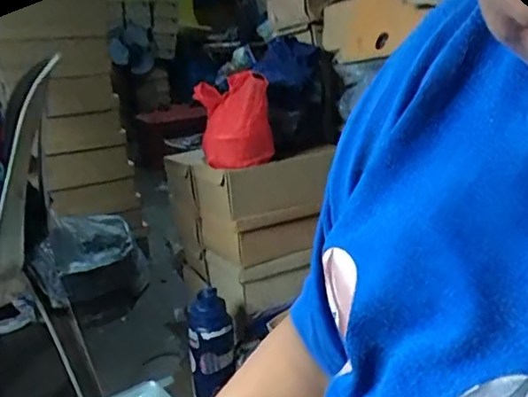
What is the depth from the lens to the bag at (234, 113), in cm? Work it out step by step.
Edges: (235, 73), (234, 168)
Actual span across the line of sight ≈ 19.4 cm
Span in the image = √((235 - 234)² + (168 - 73)²) = 95 px
Focal length ≈ 550 px
Depth = focal length · actual span / span in the image = 550 · 19.4 / 95 = 112.3 cm
